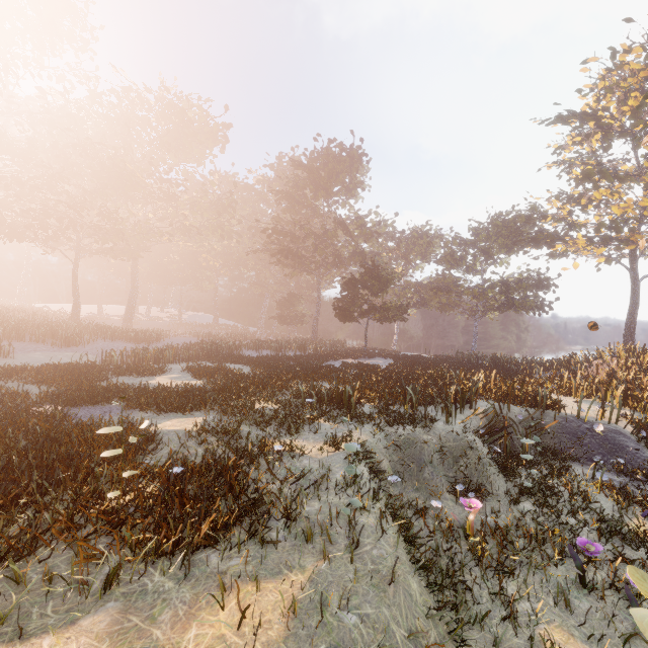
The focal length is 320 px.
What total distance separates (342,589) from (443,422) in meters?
7.45

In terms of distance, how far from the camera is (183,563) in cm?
354

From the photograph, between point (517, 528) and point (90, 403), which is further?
point (90, 403)

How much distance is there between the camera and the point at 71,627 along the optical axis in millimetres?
3010

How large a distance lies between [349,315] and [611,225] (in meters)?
24.7

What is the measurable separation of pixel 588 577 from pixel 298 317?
45.9 m

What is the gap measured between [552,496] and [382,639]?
22.8 feet

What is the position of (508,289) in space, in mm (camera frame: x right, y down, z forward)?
(20816, -3935, 36500)

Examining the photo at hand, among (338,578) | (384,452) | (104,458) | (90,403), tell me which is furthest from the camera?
(90,403)

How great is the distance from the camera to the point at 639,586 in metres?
2.82

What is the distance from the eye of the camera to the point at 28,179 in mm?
31469

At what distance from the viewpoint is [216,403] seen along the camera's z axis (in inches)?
437

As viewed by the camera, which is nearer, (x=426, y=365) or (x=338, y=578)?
(x=338, y=578)

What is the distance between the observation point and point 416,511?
667cm

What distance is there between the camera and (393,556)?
13.4 feet

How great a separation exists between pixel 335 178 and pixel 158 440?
4019 centimetres

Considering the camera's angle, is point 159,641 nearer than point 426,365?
Yes

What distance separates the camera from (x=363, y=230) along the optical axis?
127 ft

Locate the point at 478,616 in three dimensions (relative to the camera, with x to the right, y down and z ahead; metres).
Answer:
(2.17, 4.10, 4.54)

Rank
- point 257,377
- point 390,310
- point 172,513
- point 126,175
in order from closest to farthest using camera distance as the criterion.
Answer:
point 172,513 < point 257,377 < point 390,310 < point 126,175

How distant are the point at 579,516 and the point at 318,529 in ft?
21.0

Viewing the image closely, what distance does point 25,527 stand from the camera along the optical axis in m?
4.13

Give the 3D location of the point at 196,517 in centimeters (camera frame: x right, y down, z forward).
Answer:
(-177, 271, 452)
